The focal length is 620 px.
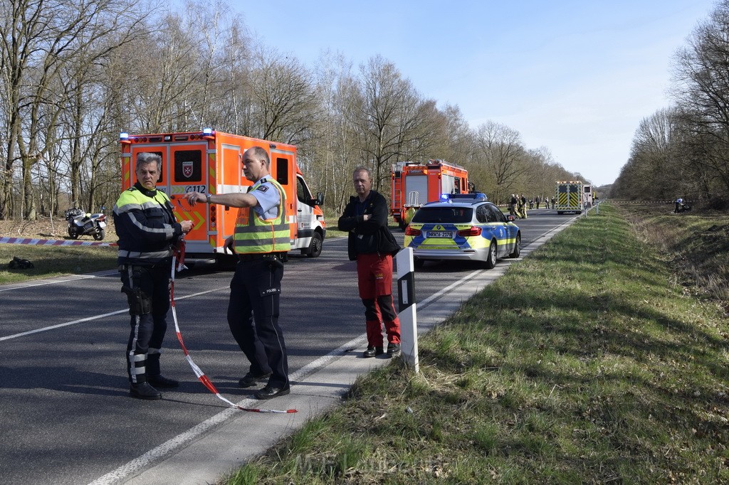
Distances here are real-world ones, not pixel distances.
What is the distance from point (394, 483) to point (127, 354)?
8.64 feet

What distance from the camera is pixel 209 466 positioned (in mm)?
3658

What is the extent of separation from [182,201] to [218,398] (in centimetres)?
833

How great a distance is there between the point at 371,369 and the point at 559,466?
2.35m

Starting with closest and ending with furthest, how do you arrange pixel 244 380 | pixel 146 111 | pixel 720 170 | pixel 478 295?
1. pixel 244 380
2. pixel 478 295
3. pixel 146 111
4. pixel 720 170

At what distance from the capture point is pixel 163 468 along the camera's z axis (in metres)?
3.63

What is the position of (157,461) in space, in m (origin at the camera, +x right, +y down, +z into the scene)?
(-1.25, 1.32, 3.72)

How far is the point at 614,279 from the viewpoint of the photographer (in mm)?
11289

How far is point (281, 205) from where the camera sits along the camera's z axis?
15.9 ft

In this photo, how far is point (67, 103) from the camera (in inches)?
1068

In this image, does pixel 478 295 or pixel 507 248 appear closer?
pixel 478 295

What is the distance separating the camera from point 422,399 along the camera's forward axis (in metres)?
4.72

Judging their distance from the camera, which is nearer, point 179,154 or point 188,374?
point 188,374

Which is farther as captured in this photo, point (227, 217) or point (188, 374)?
point (227, 217)

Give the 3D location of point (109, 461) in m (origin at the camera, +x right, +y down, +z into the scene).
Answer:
(-1.54, 1.32, 3.72)

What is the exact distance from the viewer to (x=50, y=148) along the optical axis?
28.7 m

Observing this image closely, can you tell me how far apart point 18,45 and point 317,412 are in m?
26.4

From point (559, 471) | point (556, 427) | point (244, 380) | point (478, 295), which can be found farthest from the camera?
point (478, 295)

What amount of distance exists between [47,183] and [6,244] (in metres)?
23.1

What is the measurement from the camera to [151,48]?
31.3m

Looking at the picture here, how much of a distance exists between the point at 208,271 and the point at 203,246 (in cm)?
179

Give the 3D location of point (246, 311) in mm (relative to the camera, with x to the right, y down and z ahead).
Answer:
(-969, 565, 5078)

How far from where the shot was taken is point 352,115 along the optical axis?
51906mm
